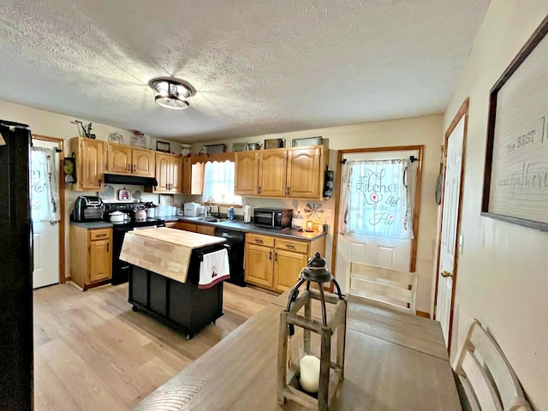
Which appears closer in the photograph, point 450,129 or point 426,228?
point 450,129

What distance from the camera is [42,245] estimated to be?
3355mm

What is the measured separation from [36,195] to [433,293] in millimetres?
5252

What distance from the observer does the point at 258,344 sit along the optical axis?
3.67 feet

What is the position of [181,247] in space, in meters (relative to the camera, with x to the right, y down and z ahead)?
(-0.87, 0.40, 2.23)

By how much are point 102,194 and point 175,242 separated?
254 cm

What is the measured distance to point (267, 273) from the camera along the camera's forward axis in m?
3.48

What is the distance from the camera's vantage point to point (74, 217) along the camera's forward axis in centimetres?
362

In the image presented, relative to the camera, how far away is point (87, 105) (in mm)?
2936

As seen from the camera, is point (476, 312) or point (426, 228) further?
point (426, 228)

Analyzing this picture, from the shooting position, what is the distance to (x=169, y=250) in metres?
2.32

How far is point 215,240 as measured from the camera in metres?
2.50

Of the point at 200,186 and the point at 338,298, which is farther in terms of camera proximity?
the point at 200,186

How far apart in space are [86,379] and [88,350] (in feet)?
1.29

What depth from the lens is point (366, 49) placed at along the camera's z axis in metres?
1.62

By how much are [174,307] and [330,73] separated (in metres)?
2.69

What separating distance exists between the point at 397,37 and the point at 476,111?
664 millimetres

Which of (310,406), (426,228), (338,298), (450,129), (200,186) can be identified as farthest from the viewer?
(200,186)

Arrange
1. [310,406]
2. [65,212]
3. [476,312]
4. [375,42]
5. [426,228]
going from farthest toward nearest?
[65,212] → [426,228] → [375,42] → [476,312] → [310,406]

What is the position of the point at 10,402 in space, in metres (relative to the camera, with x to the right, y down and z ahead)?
(-1.22, 0.91, 1.09)

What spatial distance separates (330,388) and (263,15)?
72.6 inches

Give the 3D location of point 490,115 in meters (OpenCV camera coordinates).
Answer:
(0.97, -0.41, 1.06)

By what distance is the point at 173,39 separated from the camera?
1.59 m
